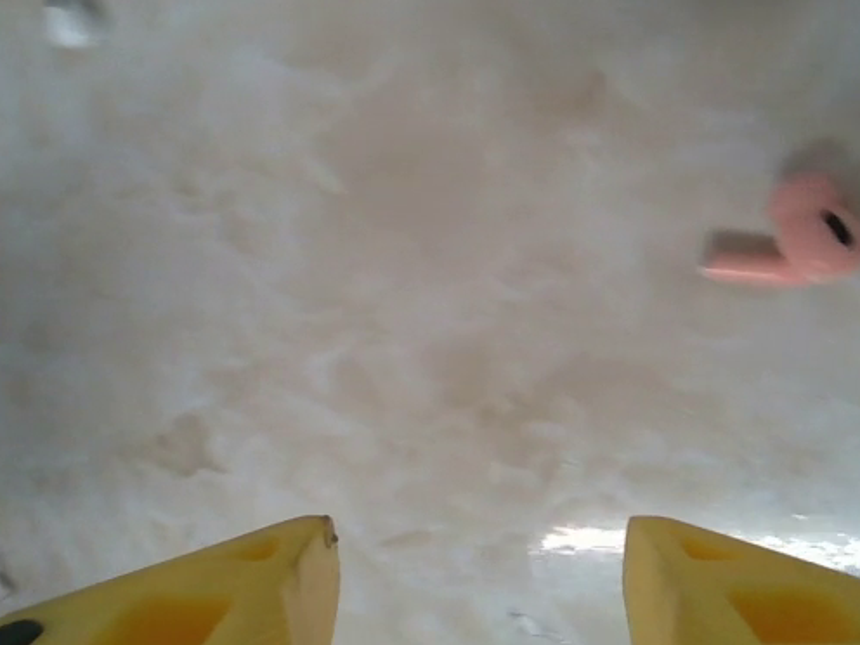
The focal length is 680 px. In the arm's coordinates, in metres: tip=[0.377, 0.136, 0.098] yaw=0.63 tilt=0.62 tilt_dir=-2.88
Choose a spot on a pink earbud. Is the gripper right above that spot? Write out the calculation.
Pink earbud: pixel (820, 240)
Where the gripper would land: (675, 370)
Gap right in the picture ≈ 0.030 m
Gap up in the picture ≈ 0.035 m
Picture right, in the arm's axes = (cos(yaw), sin(yaw)) = (cos(0.63), sin(0.63)) = (0.808, 0.589)
Picture up, in the arm's axes = (-sin(yaw), cos(yaw)) = (-0.589, 0.808)
Move = gap right × picture right + gap up × picture up = 0.030 × (0.808, 0.589) + 0.035 × (-0.589, 0.808) = (0.004, 0.046) m
Target = tip + move = (0.377, 0.136) + (0.004, 0.046) = (0.381, 0.182) m
Length of the move = √(0.004² + 0.046²) = 0.046 m
Lined up (within 0.02 m)? 0.046 ≥ 0.02, so no
